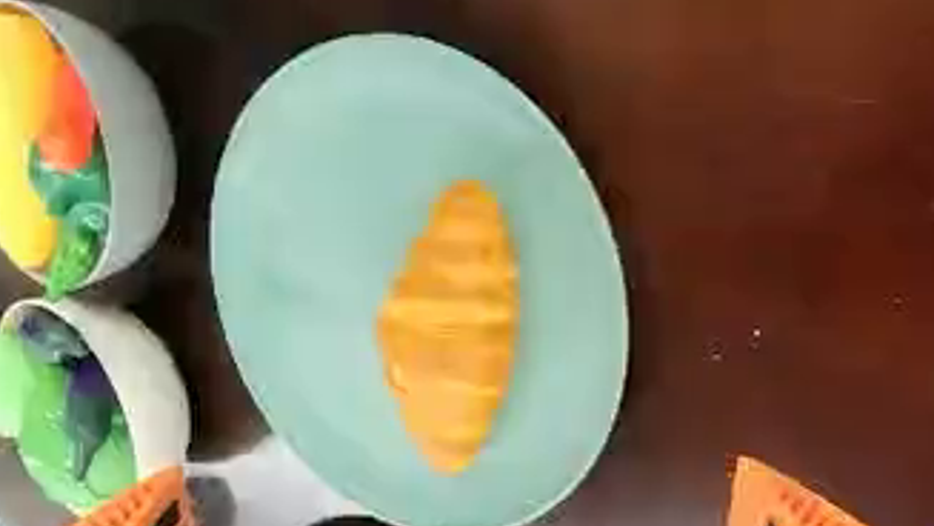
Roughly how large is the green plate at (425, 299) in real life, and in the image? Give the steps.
Actual size ~ 24.6 cm
Endpoints: (324, 47), (515, 525)
Apparent size = sqrt((515 - 324)**2 + (525 - 47)**2) = 515 px
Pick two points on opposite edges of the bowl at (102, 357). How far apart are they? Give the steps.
Actual size ~ 12.3 cm
Endpoints: (48, 301), (187, 446)
Apparent size = sqrt((187 - 48)**2 + (446 - 301)**2) = 201 px
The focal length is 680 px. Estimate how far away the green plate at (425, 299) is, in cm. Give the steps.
Distance = focal length * actual size / apparent size = 680 * 24.6 / 515 = 32.5 cm
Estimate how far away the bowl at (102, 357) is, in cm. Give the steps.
Distance = focal length * actual size / apparent size = 680 * 12.3 / 201 = 41.6 cm
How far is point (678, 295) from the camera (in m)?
0.280
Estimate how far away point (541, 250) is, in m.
0.298
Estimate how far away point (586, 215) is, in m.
0.277
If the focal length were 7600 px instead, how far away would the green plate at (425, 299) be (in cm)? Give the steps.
Distance = focal length * actual size / apparent size = 7600 * 24.6 / 515 = 363.0 cm
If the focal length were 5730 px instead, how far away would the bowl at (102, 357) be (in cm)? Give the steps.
Distance = focal length * actual size / apparent size = 5730 * 12.3 / 201 = 350.6 cm
